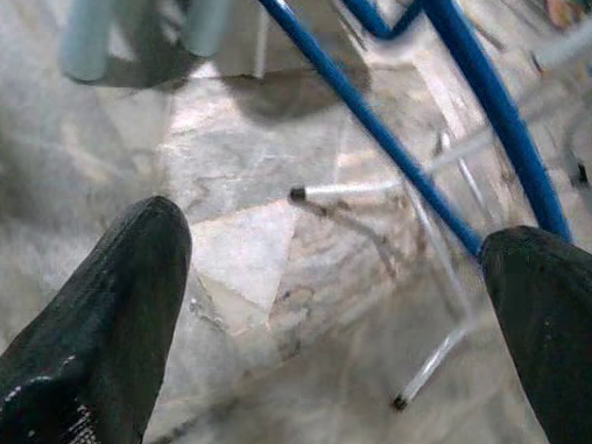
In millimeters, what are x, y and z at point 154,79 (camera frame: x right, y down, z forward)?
(-283, -284, 947)

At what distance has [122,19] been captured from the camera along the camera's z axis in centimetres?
96.0

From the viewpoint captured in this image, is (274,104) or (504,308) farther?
(274,104)

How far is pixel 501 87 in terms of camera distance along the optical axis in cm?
16.8

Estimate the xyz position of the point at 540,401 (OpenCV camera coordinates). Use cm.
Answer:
(3.9, 2.9, 7.4)

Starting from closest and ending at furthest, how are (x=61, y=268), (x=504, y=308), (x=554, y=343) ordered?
(x=554, y=343) → (x=504, y=308) → (x=61, y=268)

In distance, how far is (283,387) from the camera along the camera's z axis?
2.818 feet

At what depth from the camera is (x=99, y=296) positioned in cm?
6.5

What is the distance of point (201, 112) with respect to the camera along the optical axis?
3.192ft

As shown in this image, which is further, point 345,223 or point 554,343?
point 345,223

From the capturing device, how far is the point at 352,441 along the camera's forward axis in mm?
881

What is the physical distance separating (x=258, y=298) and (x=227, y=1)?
0.571m

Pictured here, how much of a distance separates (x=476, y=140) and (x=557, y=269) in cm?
92.1

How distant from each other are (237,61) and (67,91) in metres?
0.373

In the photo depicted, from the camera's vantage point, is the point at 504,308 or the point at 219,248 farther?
the point at 219,248

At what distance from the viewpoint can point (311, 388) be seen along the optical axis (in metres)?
0.881

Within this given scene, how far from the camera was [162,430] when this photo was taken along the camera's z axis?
0.748 meters

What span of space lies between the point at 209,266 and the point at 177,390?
0.731 feet

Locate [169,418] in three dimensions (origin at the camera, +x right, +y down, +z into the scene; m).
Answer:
(-0.205, 0.320, 0.760)

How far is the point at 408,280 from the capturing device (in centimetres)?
109.3

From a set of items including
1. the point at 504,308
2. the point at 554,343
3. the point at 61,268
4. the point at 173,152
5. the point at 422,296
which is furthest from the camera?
the point at 422,296

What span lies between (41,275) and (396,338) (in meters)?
0.696

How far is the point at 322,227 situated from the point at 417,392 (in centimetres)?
40.4
